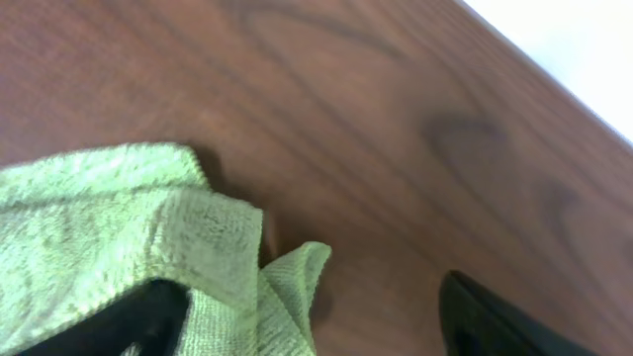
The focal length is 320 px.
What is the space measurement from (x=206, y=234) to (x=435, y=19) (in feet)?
0.631

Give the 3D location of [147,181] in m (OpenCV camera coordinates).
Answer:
(-0.072, 0.002, 0.138)

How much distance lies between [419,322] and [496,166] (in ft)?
0.350

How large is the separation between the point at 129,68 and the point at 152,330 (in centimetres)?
12.9

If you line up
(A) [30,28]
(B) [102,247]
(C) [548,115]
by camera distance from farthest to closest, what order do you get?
(C) [548,115], (A) [30,28], (B) [102,247]

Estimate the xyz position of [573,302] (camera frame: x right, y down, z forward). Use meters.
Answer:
(0.163, 0.079, 0.200)

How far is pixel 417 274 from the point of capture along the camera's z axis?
0.176m

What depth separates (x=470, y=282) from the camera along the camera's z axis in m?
0.083

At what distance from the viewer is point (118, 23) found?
0.156 m

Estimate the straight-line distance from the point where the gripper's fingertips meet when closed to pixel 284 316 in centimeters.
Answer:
5.1

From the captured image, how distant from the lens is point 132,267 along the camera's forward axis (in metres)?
0.112

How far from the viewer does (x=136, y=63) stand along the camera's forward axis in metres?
0.156

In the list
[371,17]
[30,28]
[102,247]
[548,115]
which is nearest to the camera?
[102,247]

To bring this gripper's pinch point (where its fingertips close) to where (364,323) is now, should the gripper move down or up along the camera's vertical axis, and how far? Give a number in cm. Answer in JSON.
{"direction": "down", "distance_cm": 4.1}

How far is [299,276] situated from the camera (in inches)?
5.64

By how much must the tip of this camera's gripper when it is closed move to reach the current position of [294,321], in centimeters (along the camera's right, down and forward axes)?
(-0.8, 2.7, 4.2)

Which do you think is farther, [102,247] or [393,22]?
[393,22]

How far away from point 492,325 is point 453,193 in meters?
0.131

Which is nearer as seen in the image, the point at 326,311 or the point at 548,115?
the point at 326,311

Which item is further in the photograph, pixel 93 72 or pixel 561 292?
pixel 561 292

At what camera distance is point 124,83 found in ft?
0.502

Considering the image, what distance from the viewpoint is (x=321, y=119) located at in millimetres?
176

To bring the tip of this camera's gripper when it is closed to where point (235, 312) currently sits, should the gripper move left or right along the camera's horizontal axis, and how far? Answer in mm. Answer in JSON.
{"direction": "left", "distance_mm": 31}

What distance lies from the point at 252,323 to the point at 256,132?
3.56 inches

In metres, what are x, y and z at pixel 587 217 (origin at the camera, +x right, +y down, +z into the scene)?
(0.185, 0.027, 0.214)

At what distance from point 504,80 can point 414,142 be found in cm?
8.6

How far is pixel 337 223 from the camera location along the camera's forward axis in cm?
16.9
